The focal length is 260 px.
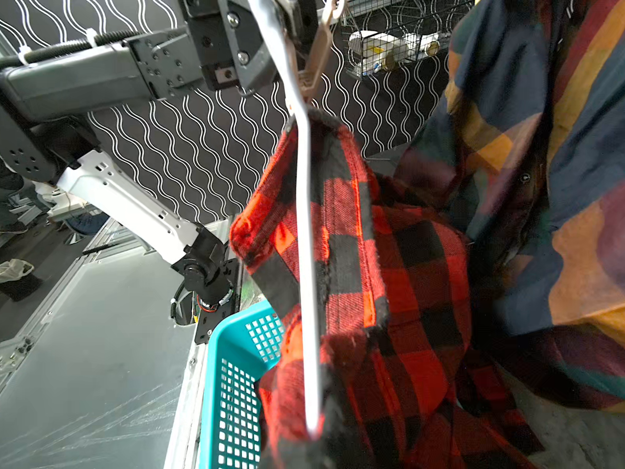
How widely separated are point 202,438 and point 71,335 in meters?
0.539

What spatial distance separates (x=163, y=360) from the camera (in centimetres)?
50.6

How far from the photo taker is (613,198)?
14.7 cm

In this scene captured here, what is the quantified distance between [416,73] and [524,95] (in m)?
0.496

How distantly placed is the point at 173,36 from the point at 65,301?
2.534ft

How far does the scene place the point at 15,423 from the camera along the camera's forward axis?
488mm

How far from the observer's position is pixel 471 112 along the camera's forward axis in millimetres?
276

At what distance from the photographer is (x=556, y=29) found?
257 millimetres

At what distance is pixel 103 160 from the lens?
1.296ft

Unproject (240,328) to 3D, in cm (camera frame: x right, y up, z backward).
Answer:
(-10.7, -13.1, -40.1)

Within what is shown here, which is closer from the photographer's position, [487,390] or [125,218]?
[487,390]

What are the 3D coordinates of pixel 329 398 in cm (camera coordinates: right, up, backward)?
(0.5, -4.5, -7.8)

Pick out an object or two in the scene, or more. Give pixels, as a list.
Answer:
- white hanger (305, 227)

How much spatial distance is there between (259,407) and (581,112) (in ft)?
1.652

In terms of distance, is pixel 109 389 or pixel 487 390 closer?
pixel 487 390

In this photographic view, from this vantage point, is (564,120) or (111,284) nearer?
(564,120)

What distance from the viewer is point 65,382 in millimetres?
526

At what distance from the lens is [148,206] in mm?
429
